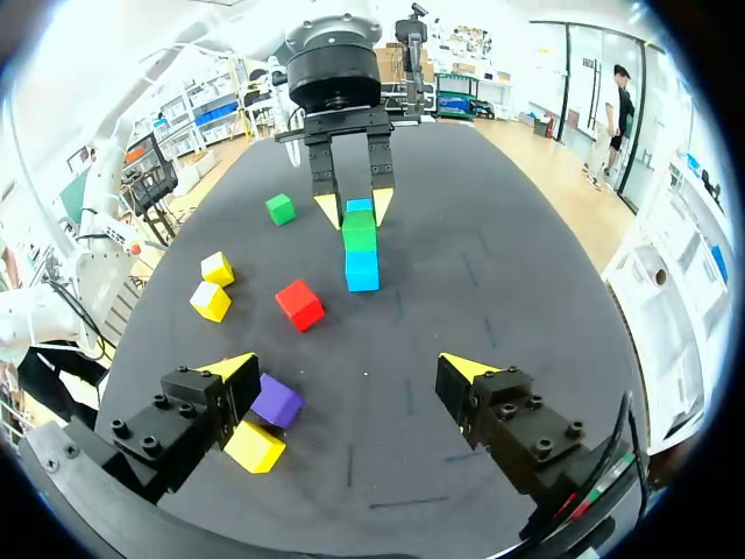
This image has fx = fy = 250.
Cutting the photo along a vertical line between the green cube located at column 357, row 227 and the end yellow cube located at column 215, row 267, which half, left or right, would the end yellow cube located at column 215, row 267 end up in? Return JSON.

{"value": "left"}

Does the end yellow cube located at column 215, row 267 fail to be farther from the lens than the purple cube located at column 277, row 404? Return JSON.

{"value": "no"}

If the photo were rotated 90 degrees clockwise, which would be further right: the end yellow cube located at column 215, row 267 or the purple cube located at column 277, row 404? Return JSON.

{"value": "the end yellow cube"}

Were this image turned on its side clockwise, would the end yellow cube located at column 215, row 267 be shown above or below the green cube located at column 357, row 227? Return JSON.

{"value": "above"}

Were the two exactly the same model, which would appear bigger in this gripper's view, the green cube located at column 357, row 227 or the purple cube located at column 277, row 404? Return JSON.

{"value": "the purple cube"}

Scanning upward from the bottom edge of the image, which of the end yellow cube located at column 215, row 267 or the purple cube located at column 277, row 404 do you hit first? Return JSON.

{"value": "the purple cube"}

